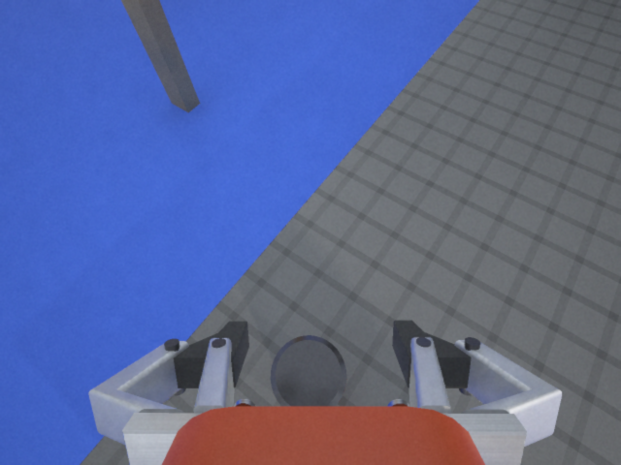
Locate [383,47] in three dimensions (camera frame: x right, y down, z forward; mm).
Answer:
(380, -959, 1708)

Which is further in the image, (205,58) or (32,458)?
(205,58)

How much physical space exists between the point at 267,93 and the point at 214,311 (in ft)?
4.623

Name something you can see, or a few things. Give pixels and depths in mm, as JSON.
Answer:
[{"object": "can", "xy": [309, 373], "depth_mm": 225}]

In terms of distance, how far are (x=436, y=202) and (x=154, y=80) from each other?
1677mm

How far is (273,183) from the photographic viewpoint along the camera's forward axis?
1318mm

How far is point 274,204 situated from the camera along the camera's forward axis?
4.166ft

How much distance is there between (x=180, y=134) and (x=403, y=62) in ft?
3.724

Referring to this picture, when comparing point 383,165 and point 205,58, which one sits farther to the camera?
point 205,58

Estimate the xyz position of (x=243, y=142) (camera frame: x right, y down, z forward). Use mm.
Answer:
(-292, -389, 1424)

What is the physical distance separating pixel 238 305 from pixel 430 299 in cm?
22.4

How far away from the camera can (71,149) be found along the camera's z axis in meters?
1.433

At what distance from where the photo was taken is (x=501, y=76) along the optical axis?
0.560 m

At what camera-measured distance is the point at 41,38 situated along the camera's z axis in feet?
6.004

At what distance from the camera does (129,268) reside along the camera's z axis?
1.160 metres

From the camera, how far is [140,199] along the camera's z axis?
1.300 meters

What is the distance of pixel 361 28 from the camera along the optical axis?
179.2cm

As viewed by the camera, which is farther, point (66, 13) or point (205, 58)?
point (66, 13)
